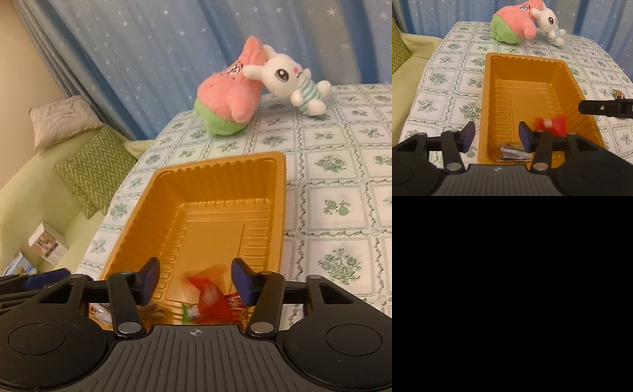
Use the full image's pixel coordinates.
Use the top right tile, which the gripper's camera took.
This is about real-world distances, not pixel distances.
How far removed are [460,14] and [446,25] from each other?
16.3 cm

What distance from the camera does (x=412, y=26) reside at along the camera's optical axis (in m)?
0.930

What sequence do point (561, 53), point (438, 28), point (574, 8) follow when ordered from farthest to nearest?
point (438, 28) > point (574, 8) > point (561, 53)

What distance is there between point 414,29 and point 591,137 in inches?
53.81

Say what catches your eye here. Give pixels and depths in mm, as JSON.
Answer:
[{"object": "white plush rabbit", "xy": [549, 24], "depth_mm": 499}, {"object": "counter", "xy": [454, 82], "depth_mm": 351}]

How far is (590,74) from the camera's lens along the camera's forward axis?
18.80 inches

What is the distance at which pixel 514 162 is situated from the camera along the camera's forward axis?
0.183 m

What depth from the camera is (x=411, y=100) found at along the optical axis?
2.247 ft

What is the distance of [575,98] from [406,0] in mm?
1307

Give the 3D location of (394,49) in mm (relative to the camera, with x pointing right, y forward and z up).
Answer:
(-832, 761, 336)

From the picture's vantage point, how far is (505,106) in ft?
1.090

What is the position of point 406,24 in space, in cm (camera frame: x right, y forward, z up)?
(-88.3, 89.7, 61.3)

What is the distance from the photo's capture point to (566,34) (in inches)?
28.68

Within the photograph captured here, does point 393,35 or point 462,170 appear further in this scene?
point 393,35

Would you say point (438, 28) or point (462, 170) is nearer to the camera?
point (462, 170)

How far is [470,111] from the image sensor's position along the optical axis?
0.305 meters

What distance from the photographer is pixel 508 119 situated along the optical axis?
1.011 feet

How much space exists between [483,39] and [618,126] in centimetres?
55.4
